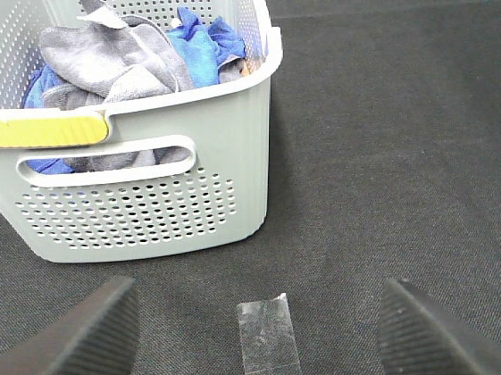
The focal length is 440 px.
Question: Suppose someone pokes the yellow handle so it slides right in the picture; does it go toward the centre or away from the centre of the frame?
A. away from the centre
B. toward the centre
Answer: B

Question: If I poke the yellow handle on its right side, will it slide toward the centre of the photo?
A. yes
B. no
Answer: B

